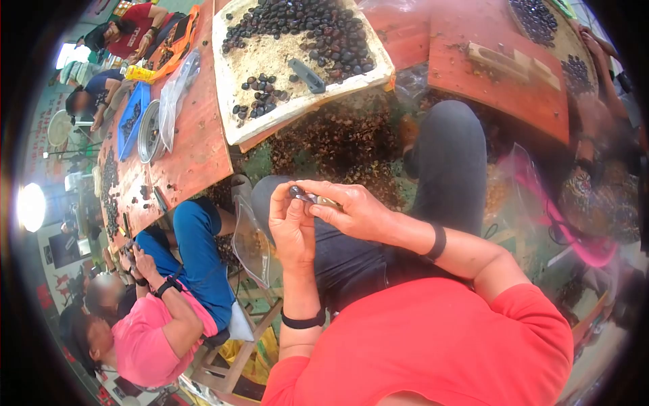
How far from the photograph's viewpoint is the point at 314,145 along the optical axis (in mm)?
846

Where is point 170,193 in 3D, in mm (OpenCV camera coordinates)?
(-583, -41, 547)

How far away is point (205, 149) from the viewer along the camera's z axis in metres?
0.49

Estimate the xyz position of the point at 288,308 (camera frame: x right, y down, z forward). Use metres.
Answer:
(-0.092, 0.190, 0.339)

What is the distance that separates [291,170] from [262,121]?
1.479ft

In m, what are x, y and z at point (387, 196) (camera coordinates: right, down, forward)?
(0.193, -0.034, 0.803)

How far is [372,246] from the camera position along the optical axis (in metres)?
0.50

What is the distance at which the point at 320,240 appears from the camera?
450 mm

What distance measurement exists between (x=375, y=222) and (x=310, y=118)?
2.255ft

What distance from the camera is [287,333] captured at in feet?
1.09

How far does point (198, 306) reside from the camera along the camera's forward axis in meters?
0.53

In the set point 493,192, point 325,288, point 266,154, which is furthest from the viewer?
point 266,154

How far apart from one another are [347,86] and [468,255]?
0.40 metres

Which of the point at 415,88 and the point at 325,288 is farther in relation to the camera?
the point at 415,88

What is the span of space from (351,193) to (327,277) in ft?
0.78

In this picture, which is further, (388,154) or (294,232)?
(388,154)

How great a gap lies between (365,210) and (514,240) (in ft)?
3.12

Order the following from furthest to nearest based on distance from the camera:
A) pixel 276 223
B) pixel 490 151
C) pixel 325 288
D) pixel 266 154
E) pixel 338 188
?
pixel 266 154 → pixel 490 151 → pixel 325 288 → pixel 276 223 → pixel 338 188

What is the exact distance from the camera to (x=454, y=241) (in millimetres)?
288

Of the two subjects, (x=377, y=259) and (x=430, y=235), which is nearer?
(x=430, y=235)

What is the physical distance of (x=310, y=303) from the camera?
1.120 ft

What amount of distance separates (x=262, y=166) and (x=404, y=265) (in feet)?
2.58

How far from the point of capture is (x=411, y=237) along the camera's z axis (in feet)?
0.93
